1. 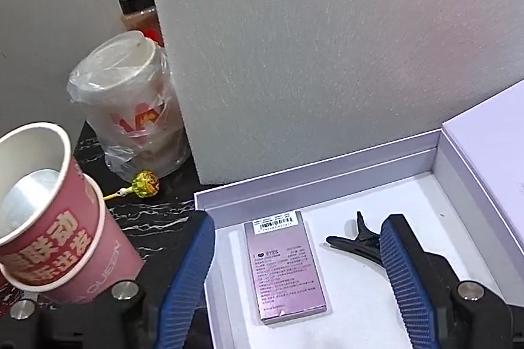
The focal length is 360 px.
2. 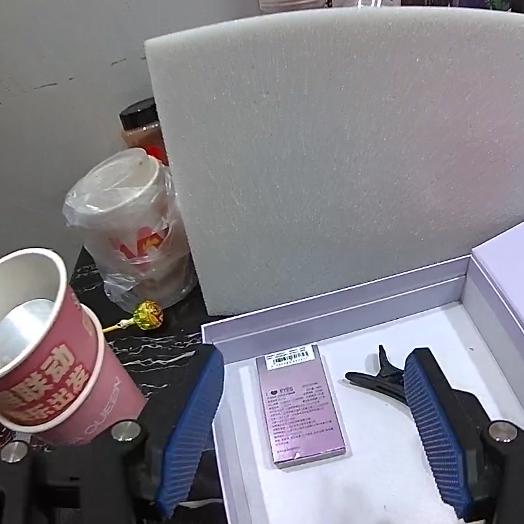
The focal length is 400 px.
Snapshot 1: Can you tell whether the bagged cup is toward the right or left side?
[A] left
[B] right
[A]
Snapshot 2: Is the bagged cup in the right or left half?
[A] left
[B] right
[A]
